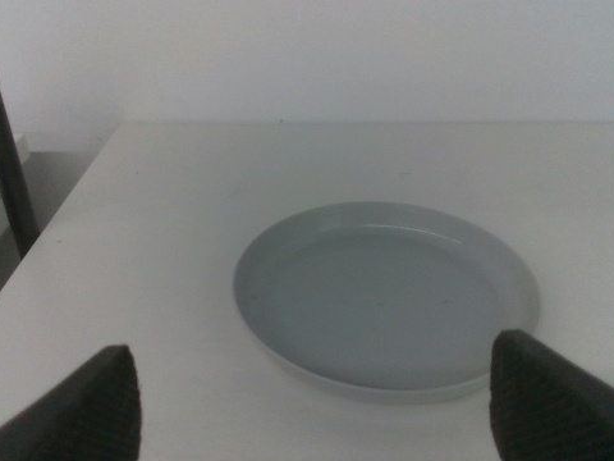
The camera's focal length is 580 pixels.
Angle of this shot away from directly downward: 58°
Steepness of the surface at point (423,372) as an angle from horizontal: 0°
